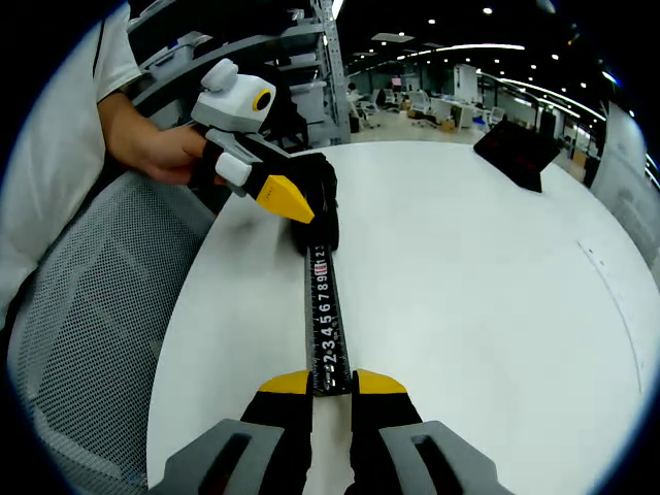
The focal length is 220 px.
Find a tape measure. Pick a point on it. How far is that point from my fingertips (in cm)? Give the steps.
Where the fingertips would meet: pixel (339, 361), depth ~ 12.5 cm
Tape measure: pixel (326, 340), depth ~ 13.9 cm
Ahead = object depth - fingertip depth = 13.9 - 12.5 = 1.4 cm
Right of the fingertips ~ -0.9 cm
Down from the fingertips ~ -0.9 cm
Total distance = sqrt(ahead**2 + right**2 + down**2) = sqrt(1.4**2 + (-0.9)**2 + (-0.9)**2) = 1.9 cm
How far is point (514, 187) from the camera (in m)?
0.288
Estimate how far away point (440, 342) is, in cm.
14.0
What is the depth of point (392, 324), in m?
0.158
